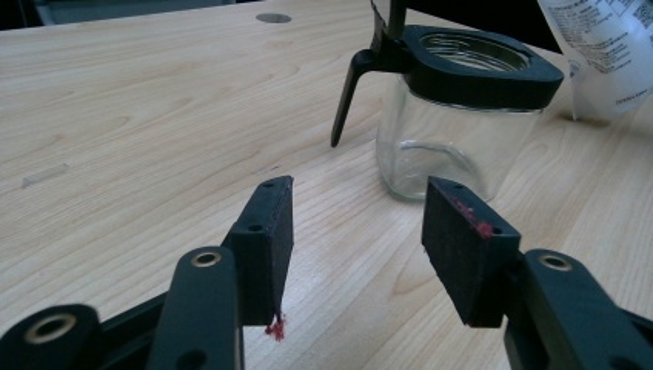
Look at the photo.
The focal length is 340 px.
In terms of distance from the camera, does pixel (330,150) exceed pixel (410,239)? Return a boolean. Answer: true
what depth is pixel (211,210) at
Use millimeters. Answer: 183 mm
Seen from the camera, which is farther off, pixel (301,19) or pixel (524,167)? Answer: pixel (301,19)
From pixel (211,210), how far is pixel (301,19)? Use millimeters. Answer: 384 mm
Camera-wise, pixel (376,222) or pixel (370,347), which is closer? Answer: pixel (370,347)
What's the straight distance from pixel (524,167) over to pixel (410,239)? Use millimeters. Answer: 124 mm
